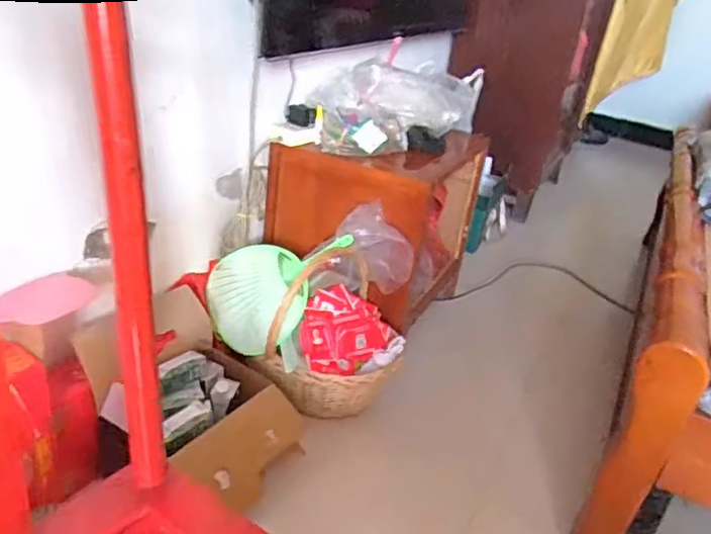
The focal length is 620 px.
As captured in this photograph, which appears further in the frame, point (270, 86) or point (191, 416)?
point (270, 86)

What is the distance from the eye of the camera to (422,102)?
1.65 metres

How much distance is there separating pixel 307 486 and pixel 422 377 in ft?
4.19

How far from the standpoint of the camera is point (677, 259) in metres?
1.30

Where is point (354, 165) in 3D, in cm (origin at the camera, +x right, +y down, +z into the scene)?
(-0.1, -23.7, 144.7)

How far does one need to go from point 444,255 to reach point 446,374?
0.66m

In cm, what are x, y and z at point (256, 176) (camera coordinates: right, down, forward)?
(-24.1, -21.9, 150.1)

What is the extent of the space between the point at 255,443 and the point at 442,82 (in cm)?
119.5

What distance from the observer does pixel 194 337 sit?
124.3cm

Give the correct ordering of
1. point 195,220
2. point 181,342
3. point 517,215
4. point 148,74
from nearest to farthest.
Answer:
1. point 148,74
2. point 181,342
3. point 195,220
4. point 517,215

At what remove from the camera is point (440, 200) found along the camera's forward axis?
1.79 meters

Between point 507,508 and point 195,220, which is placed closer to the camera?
point 507,508

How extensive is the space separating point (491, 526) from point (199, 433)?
570 mm

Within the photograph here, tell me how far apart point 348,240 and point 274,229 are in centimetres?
30.9

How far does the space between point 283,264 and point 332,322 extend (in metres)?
0.18

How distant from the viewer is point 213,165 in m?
1.34

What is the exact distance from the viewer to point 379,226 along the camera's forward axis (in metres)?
1.42

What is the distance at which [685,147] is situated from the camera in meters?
2.10

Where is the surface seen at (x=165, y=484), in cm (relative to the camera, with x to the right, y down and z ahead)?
(-19.3, 22.1, 62.9)

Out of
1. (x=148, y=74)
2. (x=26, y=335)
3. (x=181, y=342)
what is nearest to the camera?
(x=26, y=335)

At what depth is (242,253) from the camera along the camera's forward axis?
1.46 meters

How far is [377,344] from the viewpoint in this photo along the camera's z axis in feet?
4.59

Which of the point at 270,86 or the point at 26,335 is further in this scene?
the point at 270,86
